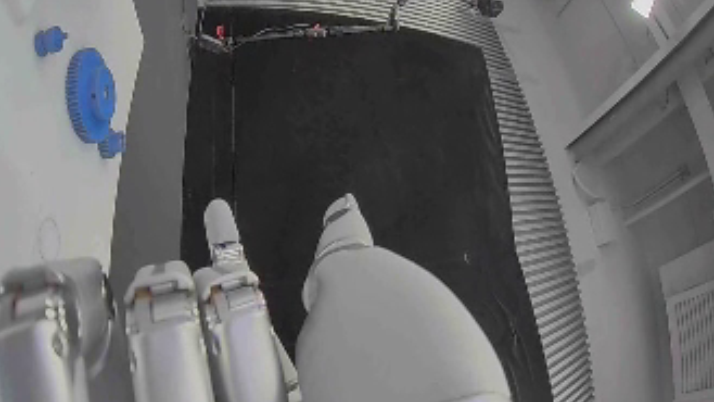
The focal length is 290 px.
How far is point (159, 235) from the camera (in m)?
0.396
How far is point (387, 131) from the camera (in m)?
1.018
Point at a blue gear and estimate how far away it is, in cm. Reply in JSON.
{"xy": [87, 83], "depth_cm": 16.8}
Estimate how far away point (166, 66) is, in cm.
42.2
